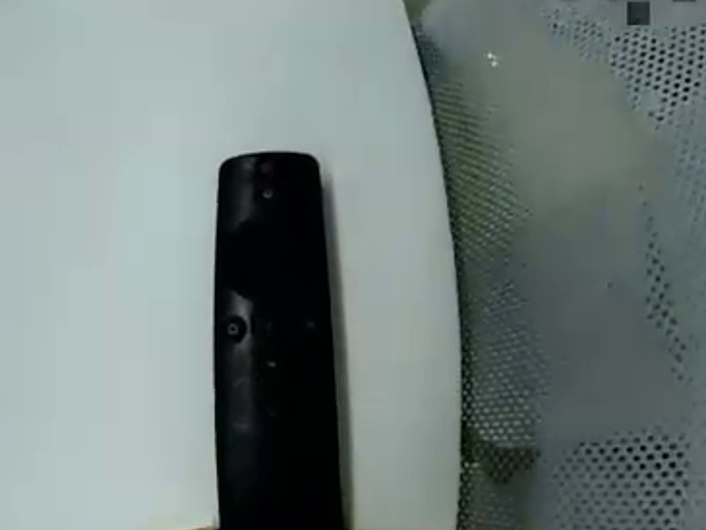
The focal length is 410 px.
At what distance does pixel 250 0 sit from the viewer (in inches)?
8.19

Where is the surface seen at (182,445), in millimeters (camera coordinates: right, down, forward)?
(-55, 58, 115)

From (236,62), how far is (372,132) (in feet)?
0.260

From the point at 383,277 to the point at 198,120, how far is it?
10.7cm

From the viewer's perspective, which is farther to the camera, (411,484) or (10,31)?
(10,31)

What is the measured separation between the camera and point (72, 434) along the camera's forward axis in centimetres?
11.0

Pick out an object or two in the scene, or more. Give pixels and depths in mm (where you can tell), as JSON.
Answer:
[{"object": "remote", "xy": [273, 374], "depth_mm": 105}, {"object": "white mesh chair", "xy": [695, 393]}]

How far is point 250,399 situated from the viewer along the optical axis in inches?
4.02

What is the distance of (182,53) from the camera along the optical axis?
185 millimetres

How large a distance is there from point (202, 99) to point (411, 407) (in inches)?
6.25

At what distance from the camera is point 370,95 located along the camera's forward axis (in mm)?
180

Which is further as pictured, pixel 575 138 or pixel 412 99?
pixel 412 99

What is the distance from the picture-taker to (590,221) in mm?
138

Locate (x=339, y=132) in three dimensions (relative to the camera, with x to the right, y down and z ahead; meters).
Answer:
(-0.004, -0.057, 0.169)

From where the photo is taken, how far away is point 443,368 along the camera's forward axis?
0.135 meters

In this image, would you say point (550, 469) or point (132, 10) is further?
point (132, 10)

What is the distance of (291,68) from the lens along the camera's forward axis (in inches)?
7.21

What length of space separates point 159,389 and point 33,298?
0.070m
